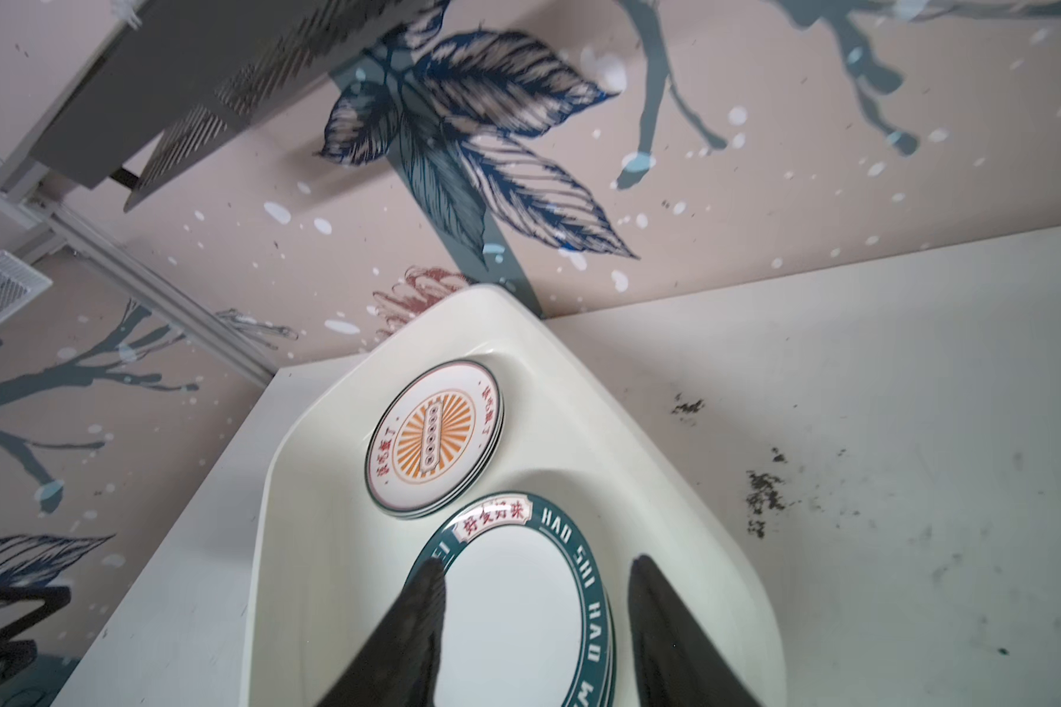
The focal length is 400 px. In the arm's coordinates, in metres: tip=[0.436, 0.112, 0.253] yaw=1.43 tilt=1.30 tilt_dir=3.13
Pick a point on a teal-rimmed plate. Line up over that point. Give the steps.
Teal-rimmed plate: at (528, 627)
Where the gripper would land: (695, 701)
Error right in the picture ≈ -0.110 m
Error up in the picture ≈ 0.046 m
Picture right, in the arm's axes = (cos(yaw), sin(yaw)) = (cos(1.43), sin(1.43)) = (0.140, 0.990)
Picture up, in the arm's axes = (-sin(yaw), cos(yaw)) = (-0.990, 0.140)
Move = error right × picture right + error up × picture up = -0.110 × (0.140, 0.990) + 0.046 × (-0.990, 0.140) = (-0.061, -0.102) m
New position = tip + move = (0.436, 0.112) + (-0.061, -0.102) = (0.375, 0.010) m
Length of the move = √((-0.061)² + (-0.102)²) = 0.119 m
Lined up before the move (within 0.02 m)? 0.119 ≥ 0.02, so no
